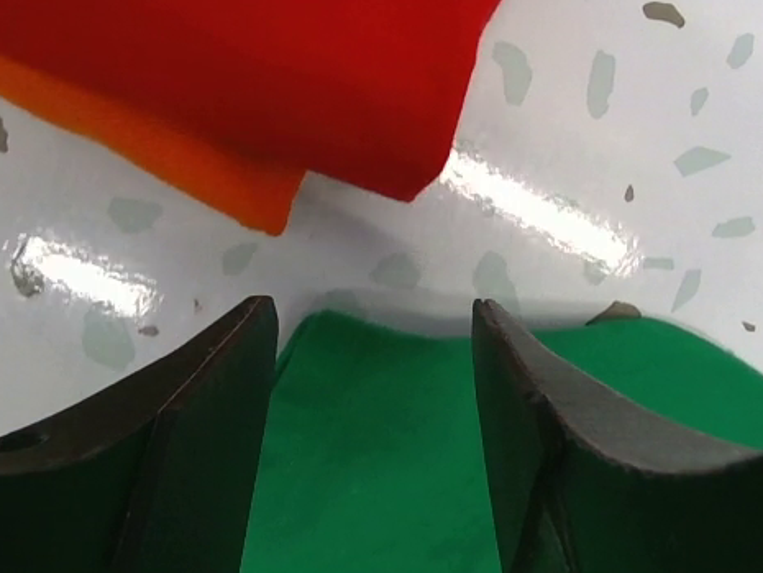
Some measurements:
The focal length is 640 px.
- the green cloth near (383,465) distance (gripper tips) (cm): 6.9
